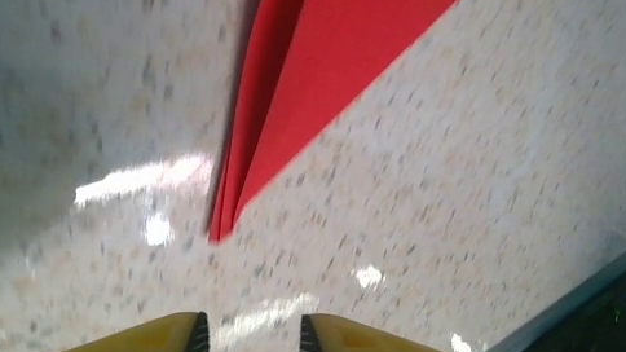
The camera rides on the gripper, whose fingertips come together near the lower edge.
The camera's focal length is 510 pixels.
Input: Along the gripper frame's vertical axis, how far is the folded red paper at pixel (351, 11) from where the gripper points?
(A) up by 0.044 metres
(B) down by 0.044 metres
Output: A
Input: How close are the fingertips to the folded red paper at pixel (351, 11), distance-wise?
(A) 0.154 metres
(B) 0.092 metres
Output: B
